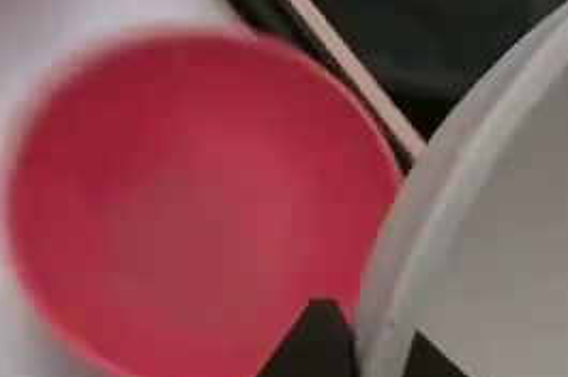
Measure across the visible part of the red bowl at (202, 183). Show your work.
Real span ≈ 14.9 cm
Opposite edges: (42, 310), (348, 94)
Span in pixels = √((348 - 42)² + (310 - 94)²) = 375 px
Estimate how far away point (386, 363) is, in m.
0.077
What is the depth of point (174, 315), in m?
0.292
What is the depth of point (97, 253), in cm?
28.3
